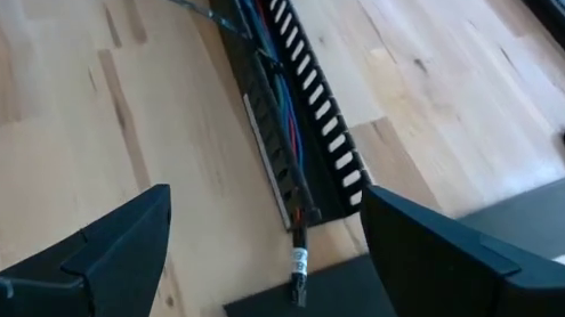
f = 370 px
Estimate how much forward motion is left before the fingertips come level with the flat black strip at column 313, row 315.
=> 3.1 inches
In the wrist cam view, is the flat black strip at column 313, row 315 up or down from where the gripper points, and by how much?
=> 4.9 inches down
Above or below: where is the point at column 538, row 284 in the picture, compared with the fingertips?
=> below
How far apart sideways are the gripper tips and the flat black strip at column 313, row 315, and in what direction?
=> 1.5 inches right
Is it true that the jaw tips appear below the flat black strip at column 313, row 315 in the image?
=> no
